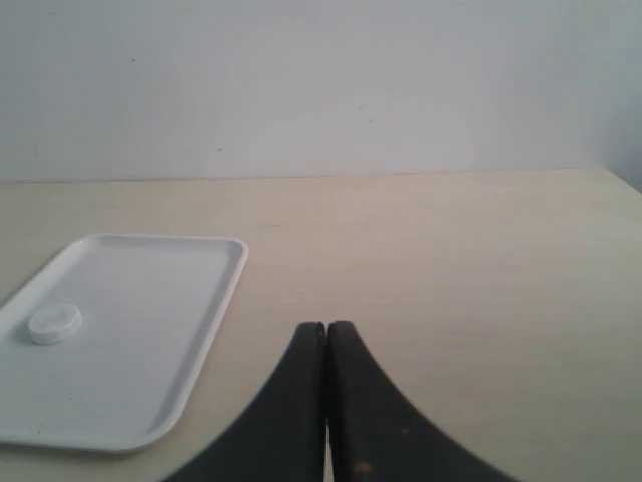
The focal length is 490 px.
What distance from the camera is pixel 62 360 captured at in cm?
39.2

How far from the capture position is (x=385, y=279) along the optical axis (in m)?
0.48

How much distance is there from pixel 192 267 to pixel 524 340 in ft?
1.04

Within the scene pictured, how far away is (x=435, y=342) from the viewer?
0.40 meters

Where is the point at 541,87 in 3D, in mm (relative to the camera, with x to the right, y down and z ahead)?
(285, -172, 640)

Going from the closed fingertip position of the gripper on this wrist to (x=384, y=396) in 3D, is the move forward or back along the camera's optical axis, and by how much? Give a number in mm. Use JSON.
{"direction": "back", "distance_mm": 37}

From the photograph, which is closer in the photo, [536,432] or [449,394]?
[536,432]

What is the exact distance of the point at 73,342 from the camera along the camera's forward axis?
40.9 cm

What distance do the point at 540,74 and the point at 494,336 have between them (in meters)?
0.38

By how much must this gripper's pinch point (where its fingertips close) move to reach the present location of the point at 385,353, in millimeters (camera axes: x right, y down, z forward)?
(51, 71, 273)

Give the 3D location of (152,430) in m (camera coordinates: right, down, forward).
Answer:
(-0.112, 0.140, 0.335)

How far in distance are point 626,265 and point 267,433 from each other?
527 mm

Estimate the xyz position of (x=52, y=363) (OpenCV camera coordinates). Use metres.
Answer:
(-0.208, 0.110, 0.390)

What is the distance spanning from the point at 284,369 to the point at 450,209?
54.5 centimetres

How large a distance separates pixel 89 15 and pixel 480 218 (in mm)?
522

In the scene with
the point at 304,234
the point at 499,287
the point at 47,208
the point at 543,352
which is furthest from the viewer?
the point at 47,208

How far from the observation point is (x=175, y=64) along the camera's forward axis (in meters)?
0.62

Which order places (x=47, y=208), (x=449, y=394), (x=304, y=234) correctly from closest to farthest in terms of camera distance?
(x=449, y=394) < (x=304, y=234) < (x=47, y=208)

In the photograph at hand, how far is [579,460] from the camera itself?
311mm

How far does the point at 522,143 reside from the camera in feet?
2.23

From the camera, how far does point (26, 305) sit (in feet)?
1.48

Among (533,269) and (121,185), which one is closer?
(533,269)

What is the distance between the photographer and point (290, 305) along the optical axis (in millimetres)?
447

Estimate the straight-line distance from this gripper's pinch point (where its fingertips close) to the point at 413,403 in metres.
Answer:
0.26

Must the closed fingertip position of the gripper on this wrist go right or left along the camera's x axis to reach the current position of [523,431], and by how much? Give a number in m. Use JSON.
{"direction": "right", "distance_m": 0.133}

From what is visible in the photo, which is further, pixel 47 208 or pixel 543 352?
pixel 47 208

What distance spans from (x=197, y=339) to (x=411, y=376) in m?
0.17
